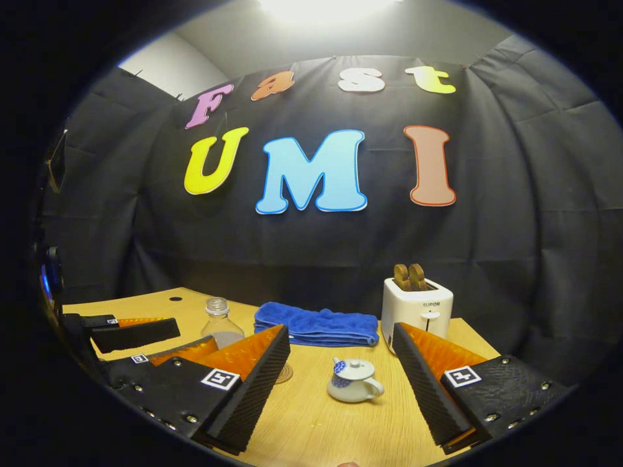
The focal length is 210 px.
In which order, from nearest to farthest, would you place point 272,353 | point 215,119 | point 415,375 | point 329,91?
point 415,375
point 272,353
point 329,91
point 215,119

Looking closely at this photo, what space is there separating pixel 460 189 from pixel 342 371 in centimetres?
63.4

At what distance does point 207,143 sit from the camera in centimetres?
73.3

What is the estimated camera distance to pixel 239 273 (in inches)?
26.53

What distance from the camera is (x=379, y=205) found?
0.564 meters

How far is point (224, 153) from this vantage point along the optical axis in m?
0.696

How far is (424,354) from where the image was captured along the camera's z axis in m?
0.083

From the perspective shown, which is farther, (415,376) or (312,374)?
(312,374)

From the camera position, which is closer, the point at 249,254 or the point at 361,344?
the point at 361,344

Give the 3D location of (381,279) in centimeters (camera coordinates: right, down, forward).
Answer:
(20.2, 15.1, 56.1)

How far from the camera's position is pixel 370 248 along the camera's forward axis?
569mm

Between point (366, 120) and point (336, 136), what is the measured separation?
129 millimetres

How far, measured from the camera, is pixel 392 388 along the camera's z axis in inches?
9.37

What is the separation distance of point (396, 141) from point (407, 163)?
0.317ft

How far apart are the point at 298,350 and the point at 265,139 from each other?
2.480ft

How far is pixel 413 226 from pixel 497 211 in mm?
296

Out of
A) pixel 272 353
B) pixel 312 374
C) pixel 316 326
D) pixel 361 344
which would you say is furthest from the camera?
pixel 316 326

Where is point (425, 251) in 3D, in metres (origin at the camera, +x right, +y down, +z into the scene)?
(0.330, 0.061, 0.535)

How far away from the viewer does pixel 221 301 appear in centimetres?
23.2

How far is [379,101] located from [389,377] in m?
0.931

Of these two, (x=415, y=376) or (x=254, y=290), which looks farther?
(x=254, y=290)

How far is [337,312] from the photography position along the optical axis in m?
0.562

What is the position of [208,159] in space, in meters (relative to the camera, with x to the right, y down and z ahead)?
(-0.425, -0.337, 0.715)
